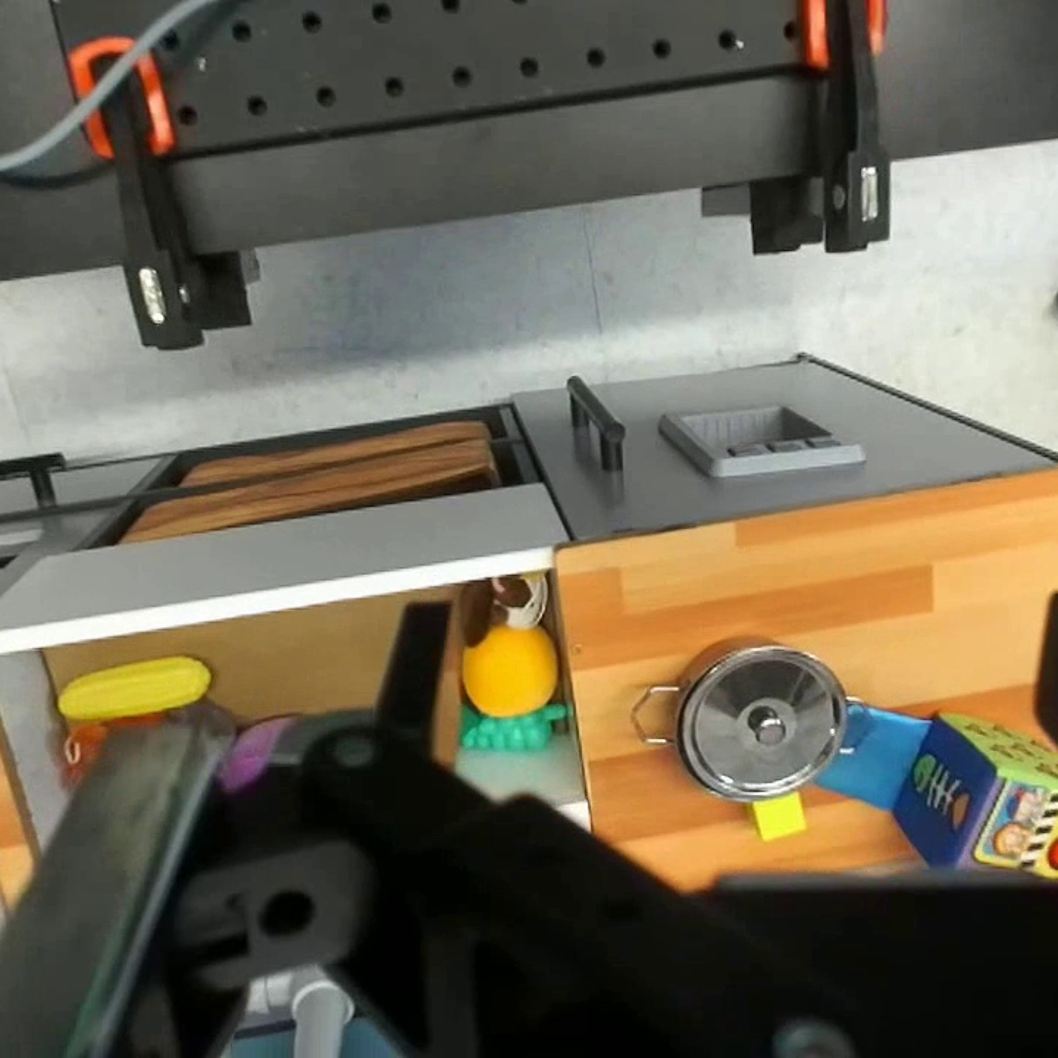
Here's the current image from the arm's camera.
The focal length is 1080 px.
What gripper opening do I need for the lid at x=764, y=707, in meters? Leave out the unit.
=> 0.096
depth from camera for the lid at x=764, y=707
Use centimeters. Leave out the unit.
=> 64.1
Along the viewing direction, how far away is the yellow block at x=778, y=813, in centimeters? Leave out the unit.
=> 67.4
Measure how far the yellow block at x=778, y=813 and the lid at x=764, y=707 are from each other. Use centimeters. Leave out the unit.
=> 8.0
